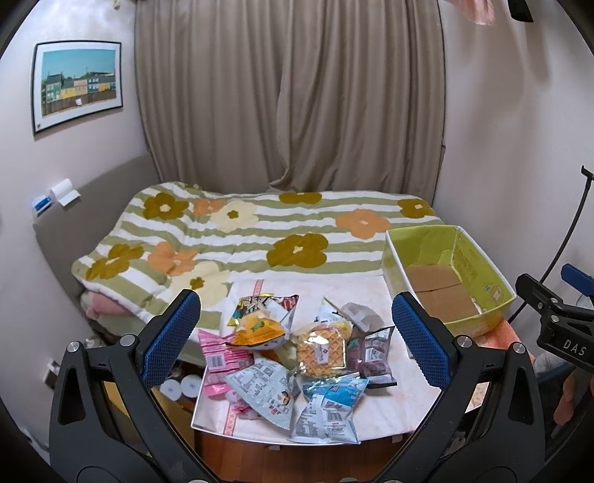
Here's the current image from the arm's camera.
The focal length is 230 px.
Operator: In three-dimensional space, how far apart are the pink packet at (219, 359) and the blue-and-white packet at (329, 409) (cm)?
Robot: Around 20.1 cm, point to point.
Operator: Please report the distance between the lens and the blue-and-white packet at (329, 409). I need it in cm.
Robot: Maybe 25.6 cm.
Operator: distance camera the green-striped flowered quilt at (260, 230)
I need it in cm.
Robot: The depth is 117.0 cm.
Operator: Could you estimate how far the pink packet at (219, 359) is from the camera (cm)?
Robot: It's 33.3 cm away.
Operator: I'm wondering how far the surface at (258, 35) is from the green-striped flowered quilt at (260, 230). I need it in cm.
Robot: Somewhere around 126.8 cm.
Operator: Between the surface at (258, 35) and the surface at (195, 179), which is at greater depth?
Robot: The surface at (195, 179) is further.
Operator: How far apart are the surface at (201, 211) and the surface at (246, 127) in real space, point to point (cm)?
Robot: approx 64.9 cm
